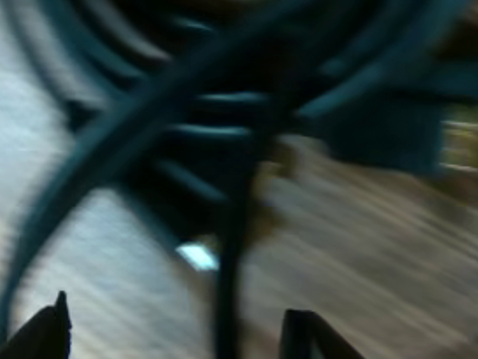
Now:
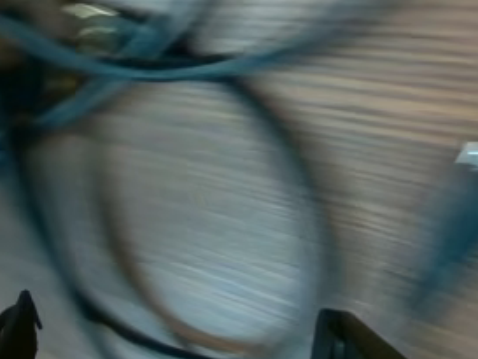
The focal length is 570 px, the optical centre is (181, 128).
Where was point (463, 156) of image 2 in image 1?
out of view
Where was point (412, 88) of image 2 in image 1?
out of view
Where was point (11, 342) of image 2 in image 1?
on the gripper
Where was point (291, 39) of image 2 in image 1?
out of view
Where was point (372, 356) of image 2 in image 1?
on the gripper
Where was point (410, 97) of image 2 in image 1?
out of view
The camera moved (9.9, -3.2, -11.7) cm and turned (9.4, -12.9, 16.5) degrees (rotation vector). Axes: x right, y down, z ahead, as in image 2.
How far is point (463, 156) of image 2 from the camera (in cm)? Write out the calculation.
In image 1: out of view, so can't triangulate
Estimated depth ≈ 13.2 cm
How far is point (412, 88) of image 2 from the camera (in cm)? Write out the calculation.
In image 1: out of view, so can't triangulate
Estimated depth ≈ 13.5 cm
